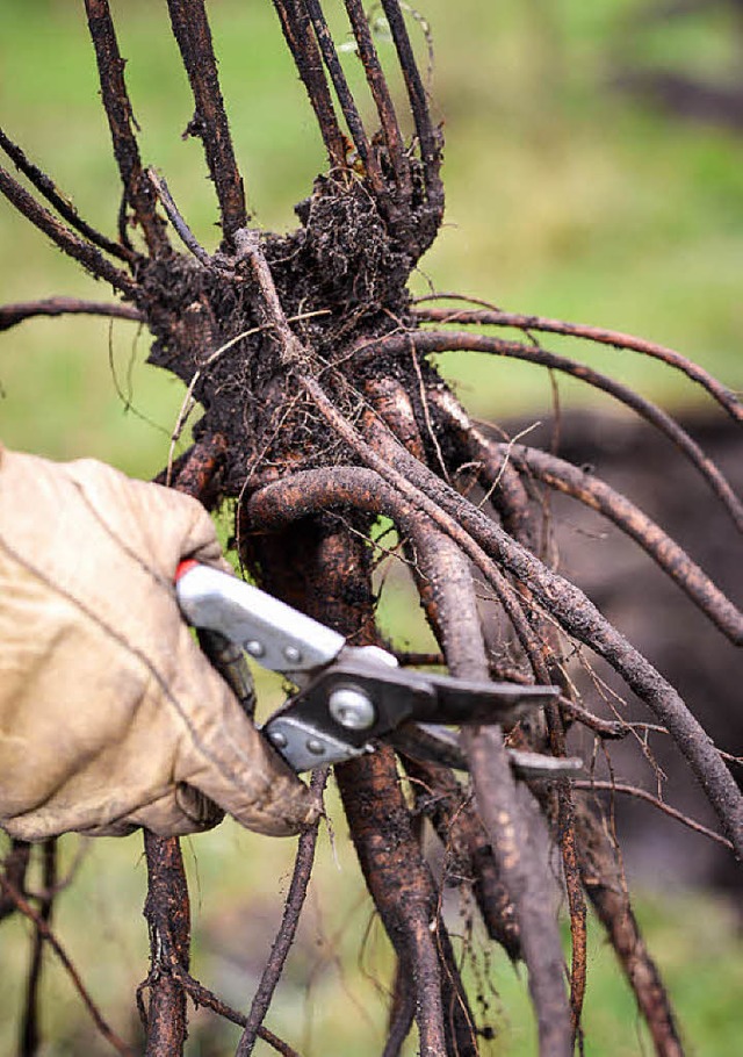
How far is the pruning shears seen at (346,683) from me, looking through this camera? About 50.0 centimetres
